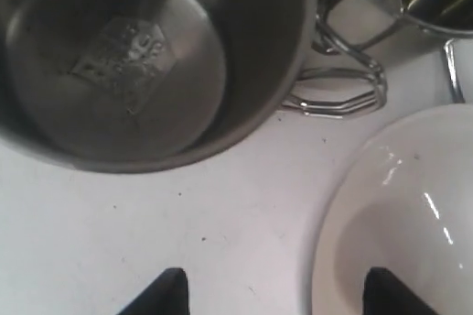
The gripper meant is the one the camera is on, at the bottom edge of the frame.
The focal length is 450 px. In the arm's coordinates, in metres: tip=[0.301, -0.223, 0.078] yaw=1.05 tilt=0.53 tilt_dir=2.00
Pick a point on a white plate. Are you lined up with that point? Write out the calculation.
White plate: at (450, 200)
Where the gripper would land: (227, 272)
Offset right in the picture: about 0.100 m
Offset up in the picture: about 0.029 m
Picture right, in the arm's axes = (cos(yaw), sin(yaw)) = (cos(1.05), sin(1.05)) = (0.498, 0.867)
Picture up, in the arm's axes = (-sin(yaw), cos(yaw)) = (-0.867, 0.498)
Move = offset right * picture right + offset up * picture up = 0.100 * (0.498, 0.867) + 0.029 * (-0.867, 0.498) = (0.025, 0.101) m
Target = tip + move = (0.301, -0.223) + (0.025, 0.101) = (0.326, -0.122) m
Length of the move = sqrt(0.025^2 + 0.101^2) = 0.104 m
Lined up (within 0.02 m)? 0.104 >= 0.02, so no
